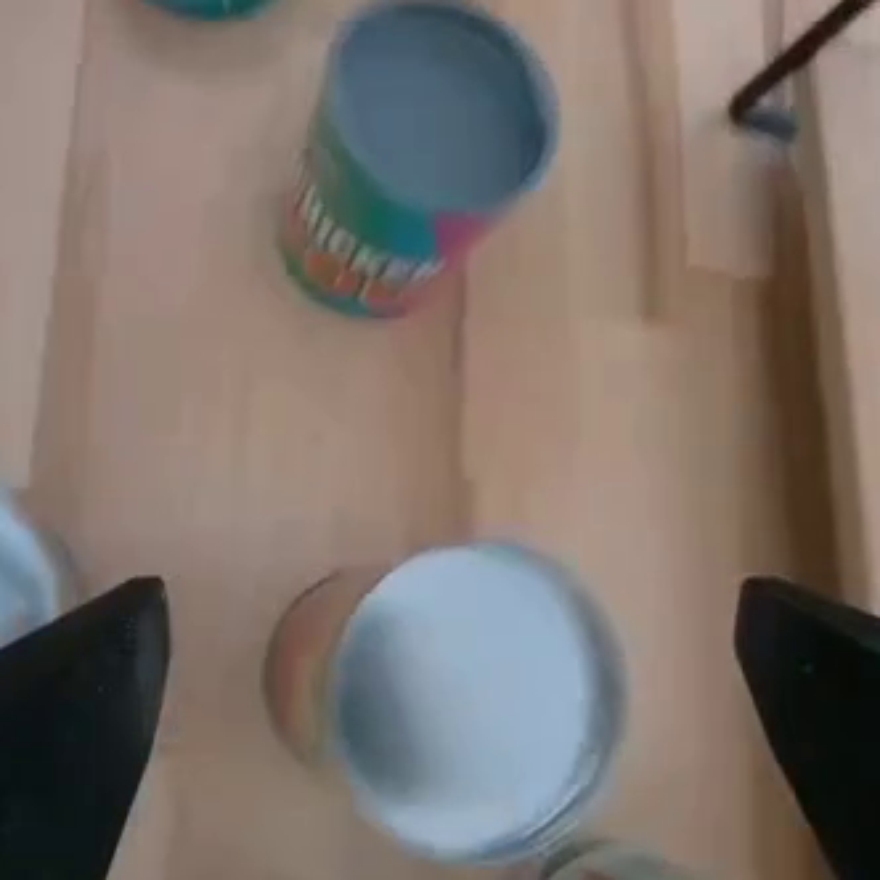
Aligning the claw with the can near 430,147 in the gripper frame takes 1 millimeter right and 54 millimeters up.
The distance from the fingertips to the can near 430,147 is 154 millimeters.
